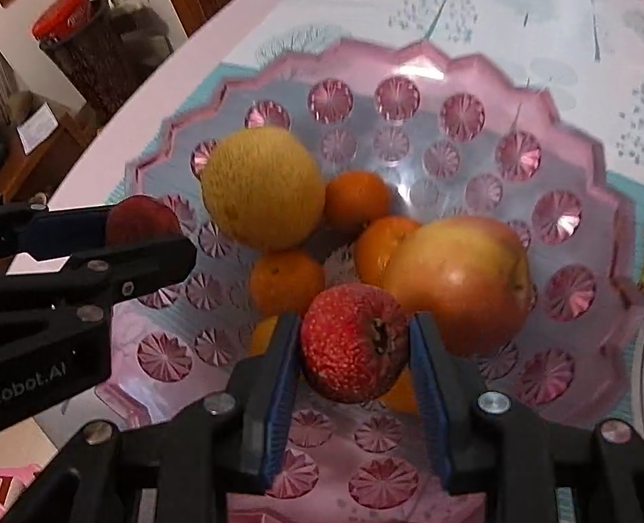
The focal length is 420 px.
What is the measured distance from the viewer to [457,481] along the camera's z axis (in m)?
0.069

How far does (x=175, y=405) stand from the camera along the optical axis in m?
0.184

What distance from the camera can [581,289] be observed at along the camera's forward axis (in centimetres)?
16.8

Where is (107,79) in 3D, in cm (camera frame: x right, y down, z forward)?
(-70.0, -55.5, 110.7)

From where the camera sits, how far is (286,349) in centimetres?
10.6

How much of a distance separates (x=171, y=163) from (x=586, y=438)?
0.246 m

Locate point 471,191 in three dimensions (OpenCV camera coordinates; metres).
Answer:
(0.088, -0.040, 0.232)

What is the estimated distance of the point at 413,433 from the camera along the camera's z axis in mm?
179

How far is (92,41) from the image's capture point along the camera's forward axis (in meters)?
0.977

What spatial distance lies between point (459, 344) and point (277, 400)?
0.102 metres

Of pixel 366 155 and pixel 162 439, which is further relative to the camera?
pixel 366 155

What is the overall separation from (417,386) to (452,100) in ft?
0.623

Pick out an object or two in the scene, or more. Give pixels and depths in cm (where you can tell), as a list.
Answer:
- yellow melon (260, 186): 18.6 cm
- bright red bumpy fruit (353, 339): 10.7 cm
- apple (457, 284): 15.6 cm
- pink scalloped glass plate (556, 155)

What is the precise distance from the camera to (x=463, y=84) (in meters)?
0.222

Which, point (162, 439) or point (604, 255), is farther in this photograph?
point (604, 255)

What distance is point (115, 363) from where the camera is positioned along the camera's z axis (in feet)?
0.593

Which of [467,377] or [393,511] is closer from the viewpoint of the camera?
[467,377]

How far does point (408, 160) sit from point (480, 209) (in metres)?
0.056
